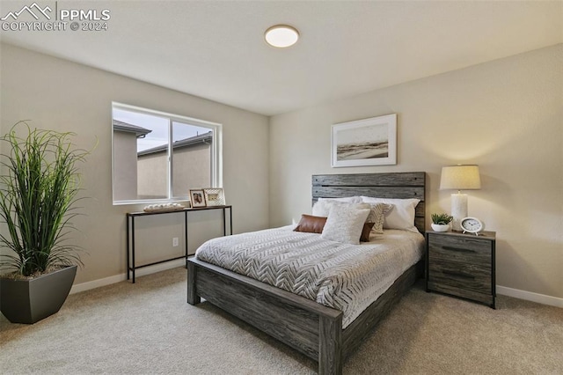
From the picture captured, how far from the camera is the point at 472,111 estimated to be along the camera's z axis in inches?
111

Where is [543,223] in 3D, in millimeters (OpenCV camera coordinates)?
(2546, 347, 2461)

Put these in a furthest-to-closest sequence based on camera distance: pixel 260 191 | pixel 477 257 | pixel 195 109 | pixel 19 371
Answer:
pixel 260 191 > pixel 195 109 > pixel 477 257 > pixel 19 371

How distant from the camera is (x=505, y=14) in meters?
1.96

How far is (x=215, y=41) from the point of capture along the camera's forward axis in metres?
2.31

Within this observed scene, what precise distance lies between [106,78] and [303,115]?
110 inches

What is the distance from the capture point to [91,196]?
9.22ft

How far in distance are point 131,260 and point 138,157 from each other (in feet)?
4.32

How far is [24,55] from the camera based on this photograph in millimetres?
2439

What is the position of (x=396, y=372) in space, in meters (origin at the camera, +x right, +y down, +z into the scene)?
(0.70, 1.14, 1.55)

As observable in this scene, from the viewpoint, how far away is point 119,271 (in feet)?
9.94

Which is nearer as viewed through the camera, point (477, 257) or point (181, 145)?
point (477, 257)

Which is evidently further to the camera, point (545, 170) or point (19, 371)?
point (545, 170)

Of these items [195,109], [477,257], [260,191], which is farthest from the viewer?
[260,191]

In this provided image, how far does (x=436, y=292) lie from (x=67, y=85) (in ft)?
14.6

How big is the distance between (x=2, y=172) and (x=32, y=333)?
1488 millimetres

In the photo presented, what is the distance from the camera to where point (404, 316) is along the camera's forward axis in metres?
2.20

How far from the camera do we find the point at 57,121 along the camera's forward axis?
2625 mm

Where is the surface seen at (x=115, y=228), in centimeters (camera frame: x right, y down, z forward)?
(-197, 49, 301)

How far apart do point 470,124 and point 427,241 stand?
140 cm

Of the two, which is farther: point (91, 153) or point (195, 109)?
point (195, 109)

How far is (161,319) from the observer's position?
218cm

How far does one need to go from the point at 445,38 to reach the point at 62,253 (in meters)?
4.27
